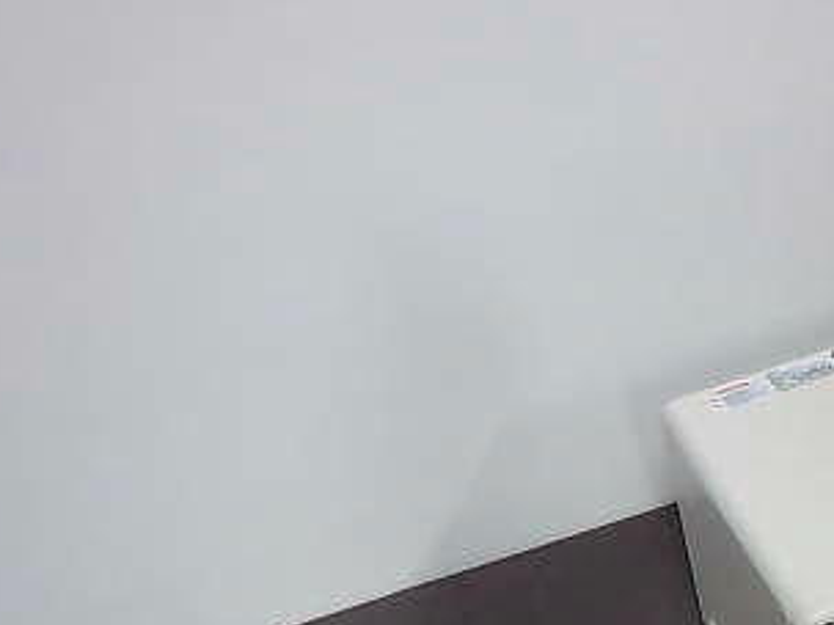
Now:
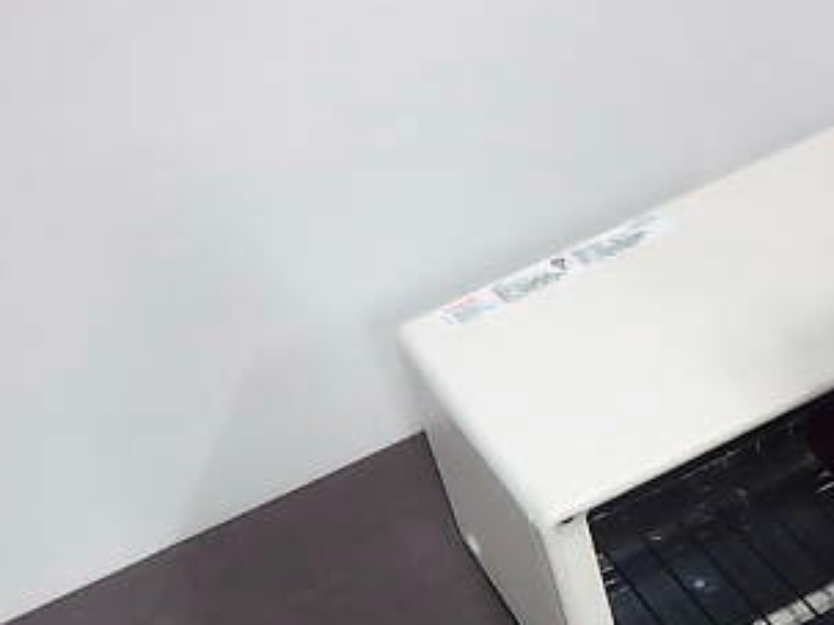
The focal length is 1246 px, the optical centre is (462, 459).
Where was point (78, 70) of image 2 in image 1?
[386, 131]
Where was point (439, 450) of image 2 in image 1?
[690, 527]
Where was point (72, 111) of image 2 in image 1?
[376, 169]
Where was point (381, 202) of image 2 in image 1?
[657, 275]
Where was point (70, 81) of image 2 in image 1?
[377, 141]
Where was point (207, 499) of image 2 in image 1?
[451, 548]
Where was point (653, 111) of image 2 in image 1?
out of view
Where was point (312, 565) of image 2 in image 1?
out of view
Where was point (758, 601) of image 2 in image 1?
out of view
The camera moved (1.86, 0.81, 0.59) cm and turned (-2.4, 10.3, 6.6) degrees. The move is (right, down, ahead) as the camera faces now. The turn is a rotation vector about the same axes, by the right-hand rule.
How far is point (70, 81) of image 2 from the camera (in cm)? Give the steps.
Match in image 1: (377, 141)
Lens distortion: small
Without the rotation = (377, 141) rotated by (2.4, -10.3, -6.6) degrees = (103, 99)
Shift in x = 103 - 70 = 33 px
Pixels from centre = 103 - 462 = -359 px
Depth = (focal length × move right - pixels from centre × move ahead) / shift = (1246 × 1.86 - (-359) × 0.59) / 33 = (2317.56 - (-211.81)) / 33 = 2529.37 / 33 = 76.6 cm
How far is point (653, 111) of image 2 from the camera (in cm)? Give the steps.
Match in image 1: out of view, so can't triangulate
Estimated depth ≈ 92.3 cm
